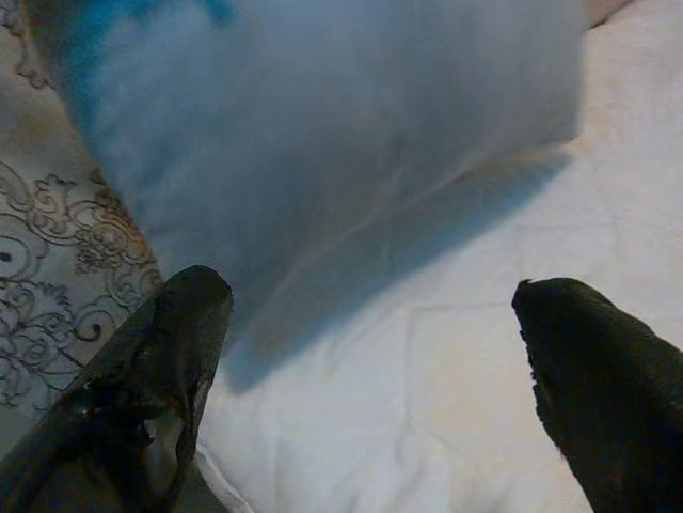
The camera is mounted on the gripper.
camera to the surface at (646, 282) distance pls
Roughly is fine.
Roughly 32 centimetres from the viewpoint.
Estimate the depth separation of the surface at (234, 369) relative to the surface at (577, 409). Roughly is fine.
The surface at (234, 369) is 24 centimetres farther back.
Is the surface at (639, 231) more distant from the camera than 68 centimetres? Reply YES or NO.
NO
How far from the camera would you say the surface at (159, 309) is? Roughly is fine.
8 centimetres.
